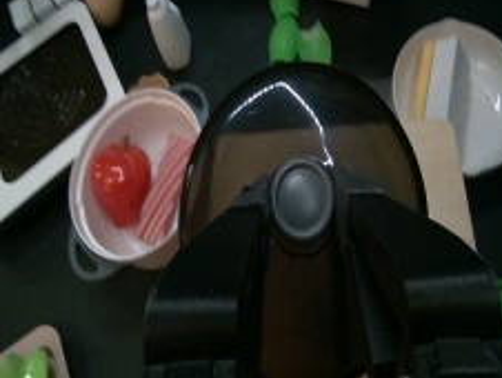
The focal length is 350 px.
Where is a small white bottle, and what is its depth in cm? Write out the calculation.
Location: (169, 32)
Opposite edges: (154, 33), (184, 22)
Size in the image = sqrt((184 - 154)^2 + (33 - 22)^2) = 32 px
Physical size ≈ 3.2 cm
Distance from the camera = focal length * physical size / size in the image = 350 * 3.2 / 32 = 35.0 cm
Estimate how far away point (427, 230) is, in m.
0.09
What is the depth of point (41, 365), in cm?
27.1
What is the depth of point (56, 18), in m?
0.39
